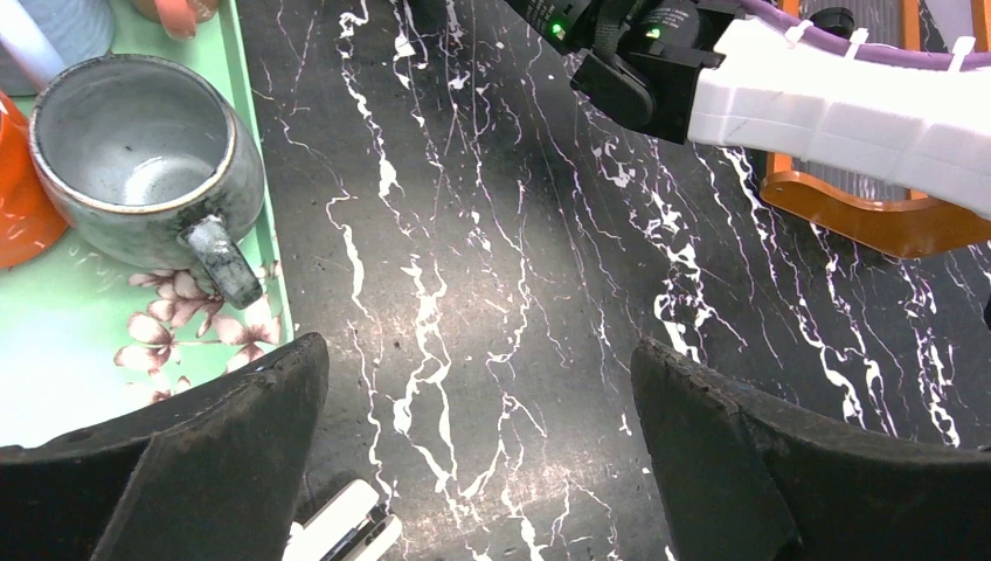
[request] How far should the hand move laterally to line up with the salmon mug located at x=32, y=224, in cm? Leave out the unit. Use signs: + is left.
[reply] +22.3
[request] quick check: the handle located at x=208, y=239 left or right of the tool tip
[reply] left
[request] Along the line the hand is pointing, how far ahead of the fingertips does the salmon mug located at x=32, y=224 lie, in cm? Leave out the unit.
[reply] 9.9
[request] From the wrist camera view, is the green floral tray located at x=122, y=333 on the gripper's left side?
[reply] Yes.
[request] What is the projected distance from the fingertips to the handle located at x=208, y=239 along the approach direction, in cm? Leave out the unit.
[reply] 8.2
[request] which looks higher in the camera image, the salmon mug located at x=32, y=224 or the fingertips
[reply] The salmon mug located at x=32, y=224.
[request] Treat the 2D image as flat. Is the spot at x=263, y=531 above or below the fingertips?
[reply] Below.
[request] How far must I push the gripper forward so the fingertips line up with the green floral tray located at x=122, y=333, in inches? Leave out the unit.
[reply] 3.0
